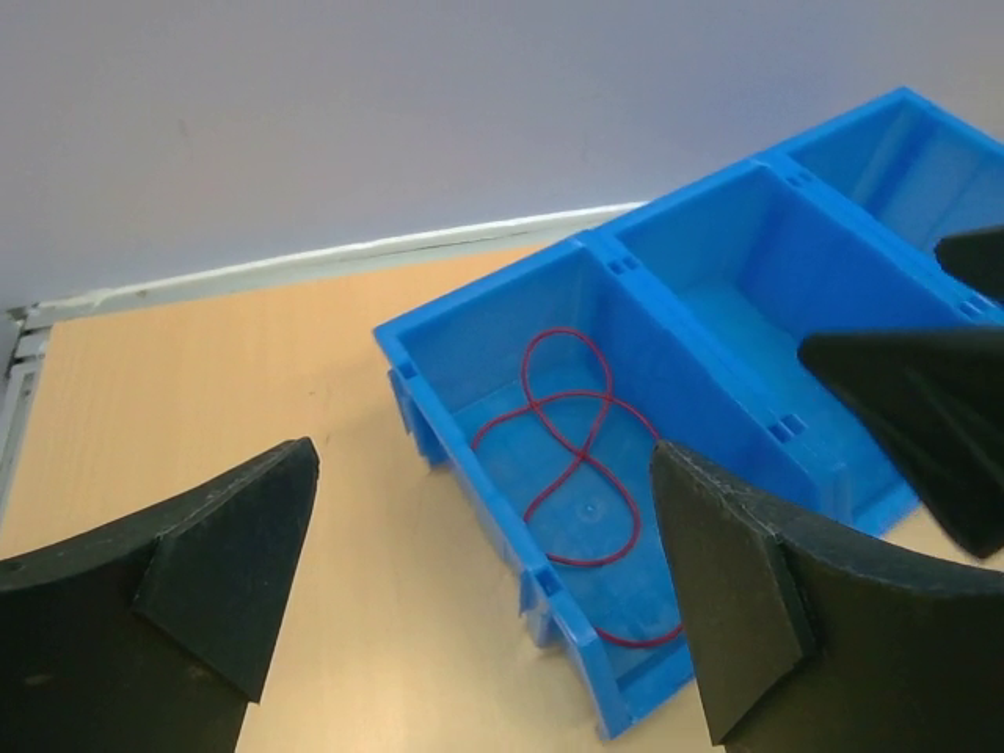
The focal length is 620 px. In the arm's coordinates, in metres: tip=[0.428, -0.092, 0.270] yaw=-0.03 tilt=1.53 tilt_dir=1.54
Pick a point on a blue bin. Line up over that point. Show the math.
Blue bin: at (698, 291)
Where the gripper would land: (506, 675)
Error right in the picture ≈ 0.158 m
Error up in the picture ≈ 0.277 m
Picture right, in the arm's axes = (cos(yaw), sin(yaw)) = (cos(-0.03), sin(-0.03)) = (1.000, -0.030)
Picture up, in the arm's axes = (-sin(yaw), cos(yaw)) = (0.030, 1.000)
Move = error right × picture right + error up × picture up = 0.158 × (1.000, -0.030) + 0.277 × (0.030, 1.000) = (0.166, 0.272) m
New position = tip + move = (0.428, -0.092) + (0.166, 0.272) = (0.594, 0.180) m
Length of the move = √(0.166² + 0.272²) = 0.319 m
Already lined up (within 0.02 m)? 0.319 ≥ 0.02, so no
